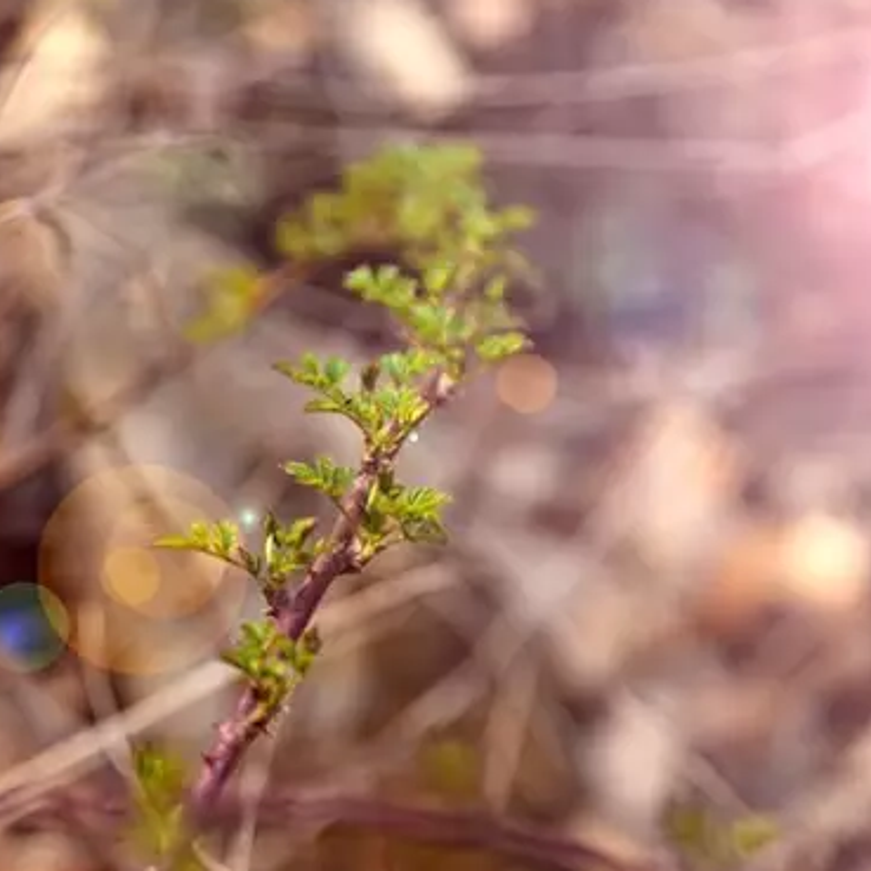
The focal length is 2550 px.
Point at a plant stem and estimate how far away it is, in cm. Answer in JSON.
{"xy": [308, 603], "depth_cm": 42.3}
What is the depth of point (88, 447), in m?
0.632
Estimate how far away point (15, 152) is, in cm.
63.0
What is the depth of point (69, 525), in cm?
62.8
